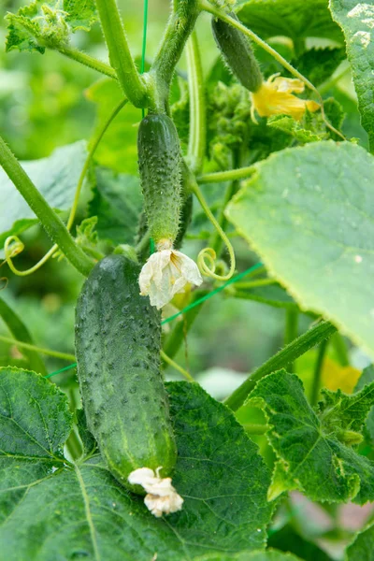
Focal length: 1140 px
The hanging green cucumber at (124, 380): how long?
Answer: It measures roughly 0.108 metres.
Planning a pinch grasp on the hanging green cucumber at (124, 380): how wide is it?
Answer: Around 0.033 metres across.
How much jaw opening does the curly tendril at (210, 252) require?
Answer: 0.015 metres
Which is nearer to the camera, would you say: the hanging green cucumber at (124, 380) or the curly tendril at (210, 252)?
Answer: The hanging green cucumber sits closer.
